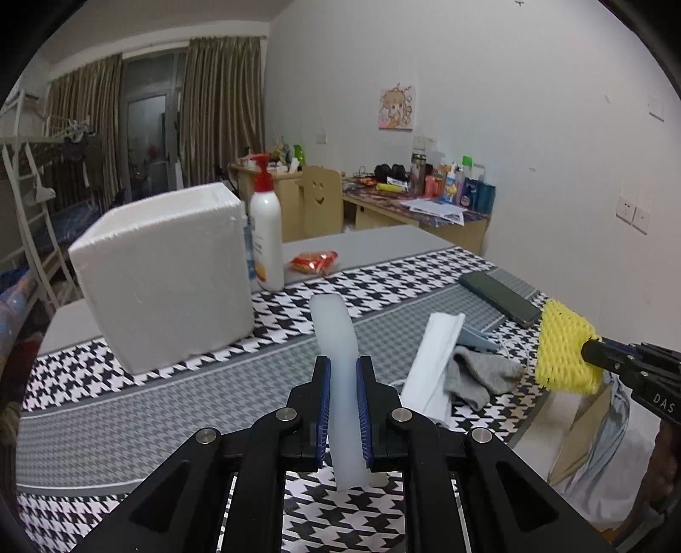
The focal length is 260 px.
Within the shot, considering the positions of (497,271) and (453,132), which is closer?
(497,271)

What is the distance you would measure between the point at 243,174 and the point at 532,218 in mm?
2650

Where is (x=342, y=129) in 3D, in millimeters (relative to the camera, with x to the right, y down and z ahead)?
(-1, -1347, 1808)

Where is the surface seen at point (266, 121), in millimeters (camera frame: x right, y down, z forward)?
(-1062, -2437, 2946)

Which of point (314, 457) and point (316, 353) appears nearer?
point (314, 457)

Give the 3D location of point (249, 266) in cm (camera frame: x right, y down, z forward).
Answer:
(-15.6, -5.0, 41.8)

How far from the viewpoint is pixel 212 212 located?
19.8 centimetres

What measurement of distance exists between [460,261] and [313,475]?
1.695 feet

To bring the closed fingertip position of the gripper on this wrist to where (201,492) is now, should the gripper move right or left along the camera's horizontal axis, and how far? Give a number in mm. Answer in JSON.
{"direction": "left", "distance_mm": 34}

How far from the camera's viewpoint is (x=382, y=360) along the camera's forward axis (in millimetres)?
286

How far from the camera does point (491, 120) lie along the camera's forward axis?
2.952ft

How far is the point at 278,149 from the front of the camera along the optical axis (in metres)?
2.546

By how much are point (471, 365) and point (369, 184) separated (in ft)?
4.228

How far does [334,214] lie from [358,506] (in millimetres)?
1162

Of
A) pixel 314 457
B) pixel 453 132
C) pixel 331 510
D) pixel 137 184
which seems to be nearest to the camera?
pixel 314 457

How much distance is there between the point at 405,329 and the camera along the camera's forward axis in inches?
13.07

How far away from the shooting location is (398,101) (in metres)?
1.284

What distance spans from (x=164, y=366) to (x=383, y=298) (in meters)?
0.315

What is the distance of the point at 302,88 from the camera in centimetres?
205.0

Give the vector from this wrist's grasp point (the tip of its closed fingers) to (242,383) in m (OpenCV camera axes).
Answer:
(-0.102, 0.055, 0.112)

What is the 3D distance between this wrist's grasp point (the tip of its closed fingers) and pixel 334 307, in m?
0.042

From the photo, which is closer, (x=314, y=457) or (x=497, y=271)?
(x=314, y=457)

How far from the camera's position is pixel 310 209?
1.342m

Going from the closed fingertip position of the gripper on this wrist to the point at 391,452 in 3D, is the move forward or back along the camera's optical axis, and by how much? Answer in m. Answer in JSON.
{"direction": "back", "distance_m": 0.064}

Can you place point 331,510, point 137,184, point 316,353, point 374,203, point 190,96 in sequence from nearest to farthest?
point 331,510, point 316,353, point 374,203, point 190,96, point 137,184

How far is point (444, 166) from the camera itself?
1.172m

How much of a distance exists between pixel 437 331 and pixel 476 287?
0.216 metres
